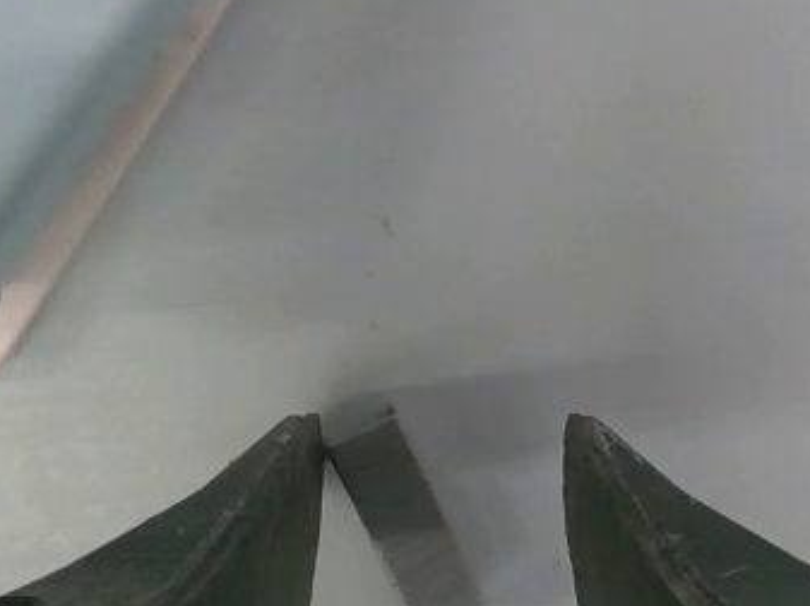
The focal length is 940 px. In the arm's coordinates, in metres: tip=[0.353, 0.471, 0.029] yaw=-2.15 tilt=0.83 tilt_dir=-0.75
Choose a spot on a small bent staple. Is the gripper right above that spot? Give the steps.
Small bent staple: at (371, 450)
Going straight down, the gripper lands at: (433, 424)
Offset right in the image ~ -0.011 m
Offset up in the image ~ -0.004 m
Image right, in the arm's axes = (cos(yaw), sin(yaw)) = (cos(-2.15), sin(-2.15)) = (-0.547, -0.837)
Image up, in the arm's axes = (-sin(yaw), cos(yaw)) = (0.837, -0.547)
Move = offset right * image right + offset up * image up = -0.011 * (-0.547, -0.837) + (-0.004) * (0.837, -0.547) = (0.003, 0.011) m
New position = tip + move = (0.353, 0.471) + (0.003, 0.011) = (0.356, 0.482) m
Length of the move = sqrt(0.003**2 + 0.011**2) = 0.011 m
Lined up (within 0.02 m)? 0.011 < 0.02, so yes
